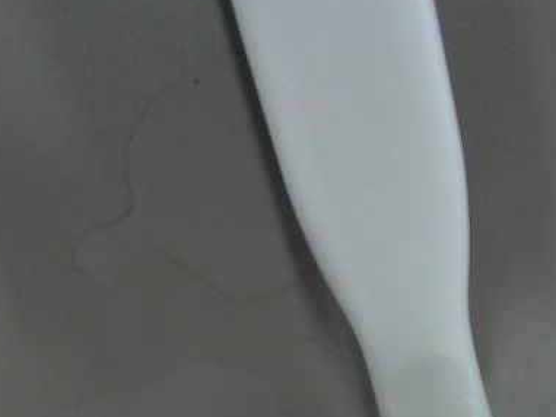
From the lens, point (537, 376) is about 20.2 centimetres away.
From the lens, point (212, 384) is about 20.6 centimetres away.
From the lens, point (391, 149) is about 14.1 centimetres away.
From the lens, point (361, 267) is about 14.4 centimetres away.
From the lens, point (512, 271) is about 19.7 centimetres away.
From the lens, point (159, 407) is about 20.7 centimetres away.
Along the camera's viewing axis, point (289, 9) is 13.8 centimetres out.
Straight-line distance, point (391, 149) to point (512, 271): 8.0 centimetres.
